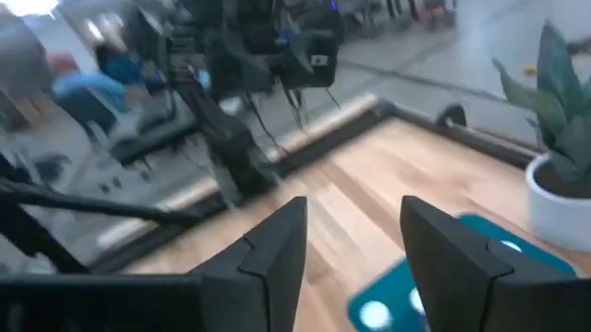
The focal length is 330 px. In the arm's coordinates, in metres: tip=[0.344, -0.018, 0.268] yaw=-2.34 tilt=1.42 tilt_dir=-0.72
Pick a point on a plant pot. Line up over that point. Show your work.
Plant pot: at (577, 206)
Going straight down, the gripper lands: below the picture
Offset right in the picture ≈ 0.197 m
Offset up in the picture ≈ 0.182 m
Picture right, in the arm's axes = (cos(yaw), sin(yaw)) = (cos(-2.34), sin(-2.34)) = (-0.696, -0.718)
Picture up, in the arm's axes = (-sin(yaw), cos(yaw)) = (0.718, -0.696)
Move = offset right × picture right + offset up × picture up = 0.197 × (-0.696, -0.718) + 0.182 × (0.718, -0.696) = (-0.006, -0.268) m
New position = tip + move = (0.344, -0.018) + (-0.006, -0.268) = (0.338, -0.286) m
Length of the move = √((-0.006)² + (-0.268)²) = 0.268 m
Already lined up (within 0.02 m)? 0.268 ≥ 0.02, so no
